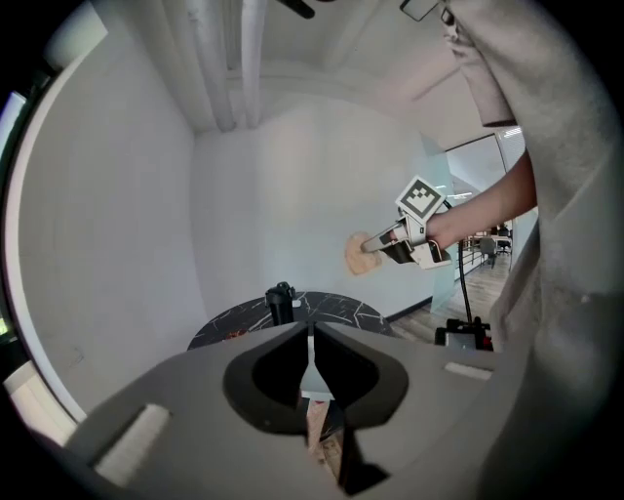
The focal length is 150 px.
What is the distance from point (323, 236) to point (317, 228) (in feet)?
0.267

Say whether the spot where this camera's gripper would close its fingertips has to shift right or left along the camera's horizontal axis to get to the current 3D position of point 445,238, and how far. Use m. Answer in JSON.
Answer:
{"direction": "right", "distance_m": 0.231}

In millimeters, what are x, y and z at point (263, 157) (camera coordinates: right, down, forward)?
(-348, -677, 960)

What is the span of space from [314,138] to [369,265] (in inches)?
46.70

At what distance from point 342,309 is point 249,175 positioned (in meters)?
1.053

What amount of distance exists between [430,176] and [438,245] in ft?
6.210

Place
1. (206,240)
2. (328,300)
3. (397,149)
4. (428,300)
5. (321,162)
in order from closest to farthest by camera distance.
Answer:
(328,300) < (206,240) < (321,162) < (397,149) < (428,300)

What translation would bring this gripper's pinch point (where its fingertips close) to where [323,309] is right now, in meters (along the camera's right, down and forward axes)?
(0.053, 0.243, 0.585)

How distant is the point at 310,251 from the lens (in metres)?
1.108

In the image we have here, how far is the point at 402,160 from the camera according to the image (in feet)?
4.127

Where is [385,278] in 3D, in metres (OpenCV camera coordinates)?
(0.728, 0.289, 1.329)

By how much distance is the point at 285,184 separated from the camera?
1.017 m

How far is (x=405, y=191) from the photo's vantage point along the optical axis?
0.228 metres

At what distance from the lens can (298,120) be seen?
99.4 centimetres

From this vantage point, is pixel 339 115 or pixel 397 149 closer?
pixel 339 115

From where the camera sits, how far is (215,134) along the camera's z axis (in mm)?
844

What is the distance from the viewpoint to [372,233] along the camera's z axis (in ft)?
4.035

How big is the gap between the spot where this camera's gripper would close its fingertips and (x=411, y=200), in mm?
245

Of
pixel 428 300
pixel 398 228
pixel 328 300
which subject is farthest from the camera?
pixel 428 300

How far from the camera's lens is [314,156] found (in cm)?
104.8

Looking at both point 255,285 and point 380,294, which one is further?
point 380,294

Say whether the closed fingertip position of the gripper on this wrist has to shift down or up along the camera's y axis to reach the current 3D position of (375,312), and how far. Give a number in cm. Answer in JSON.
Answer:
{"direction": "down", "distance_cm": 23.0}

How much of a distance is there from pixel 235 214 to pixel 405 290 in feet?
5.869

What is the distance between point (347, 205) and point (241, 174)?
0.844m

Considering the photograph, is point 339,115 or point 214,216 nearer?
point 214,216

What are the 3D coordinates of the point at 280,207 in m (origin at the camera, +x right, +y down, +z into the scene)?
(-0.220, -0.300, 1.025)

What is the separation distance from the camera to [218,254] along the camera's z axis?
0.945m
